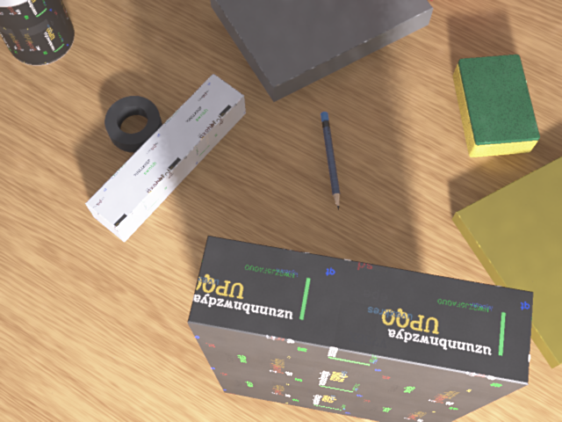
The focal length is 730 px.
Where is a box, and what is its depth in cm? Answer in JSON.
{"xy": [356, 334], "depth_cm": 40.5}
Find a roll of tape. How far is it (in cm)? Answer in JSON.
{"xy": [126, 111], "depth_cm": 76.3}
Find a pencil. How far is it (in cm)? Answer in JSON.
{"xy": [330, 157], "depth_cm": 74.8}
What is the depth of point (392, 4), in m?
0.790
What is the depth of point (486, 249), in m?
0.696
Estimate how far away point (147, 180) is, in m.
0.706
